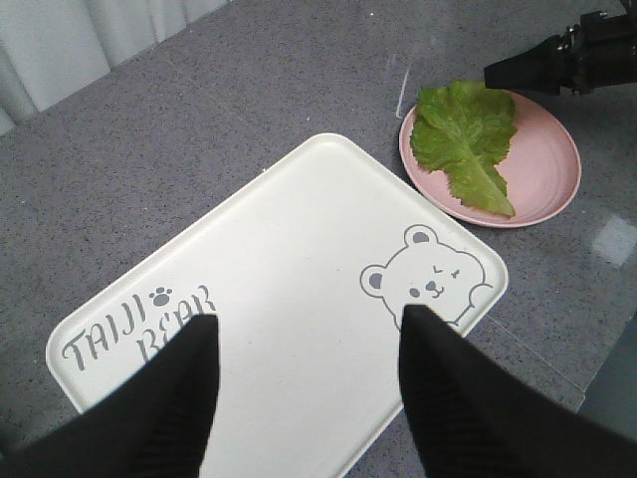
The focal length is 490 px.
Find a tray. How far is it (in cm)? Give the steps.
Position in the image: (309, 263)
Endpoints: (178, 236), (389, 421)
Apparent size = √((389 - 178)² + (421 - 236)²) = 281 px
Actual size ≈ 26.5 cm
Distance = focal length · actual size / apparent size = 490 · 26.5 / 281 = 46.2 cm
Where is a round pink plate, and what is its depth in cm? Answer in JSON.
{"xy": [540, 169], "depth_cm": 56.1}
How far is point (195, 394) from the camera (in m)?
0.096
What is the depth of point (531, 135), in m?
0.586
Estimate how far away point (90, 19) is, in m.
0.570
